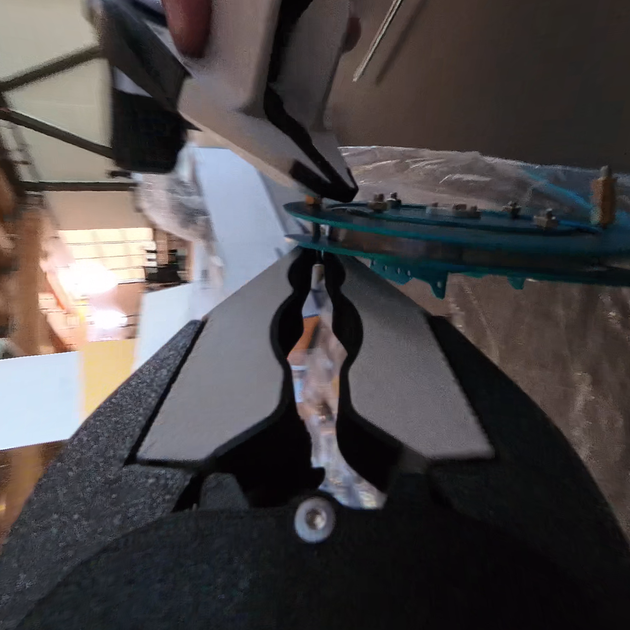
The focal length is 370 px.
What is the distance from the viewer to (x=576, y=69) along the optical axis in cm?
13.4

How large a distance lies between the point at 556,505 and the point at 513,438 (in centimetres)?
1.1

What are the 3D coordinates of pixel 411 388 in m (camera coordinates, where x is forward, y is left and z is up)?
(0.077, -0.020, -0.014)

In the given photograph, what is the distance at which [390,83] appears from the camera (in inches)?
9.15

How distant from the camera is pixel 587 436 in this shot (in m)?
0.160

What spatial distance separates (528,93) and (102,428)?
7.71 inches

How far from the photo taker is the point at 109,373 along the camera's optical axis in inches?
49.81

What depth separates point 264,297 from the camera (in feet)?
0.332

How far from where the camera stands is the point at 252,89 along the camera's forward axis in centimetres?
11.9

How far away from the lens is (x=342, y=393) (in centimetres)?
7.7

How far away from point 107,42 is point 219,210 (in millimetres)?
315

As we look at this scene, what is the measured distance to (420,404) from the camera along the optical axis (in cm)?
7.4

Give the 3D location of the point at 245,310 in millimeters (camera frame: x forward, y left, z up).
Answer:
(97, 18, 2)

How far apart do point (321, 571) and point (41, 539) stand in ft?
0.133

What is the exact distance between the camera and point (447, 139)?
19.8 centimetres

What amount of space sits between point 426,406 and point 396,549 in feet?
0.092

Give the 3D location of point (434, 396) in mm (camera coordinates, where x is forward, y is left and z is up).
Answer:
(76, -24, -16)

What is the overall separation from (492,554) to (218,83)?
0.147 metres
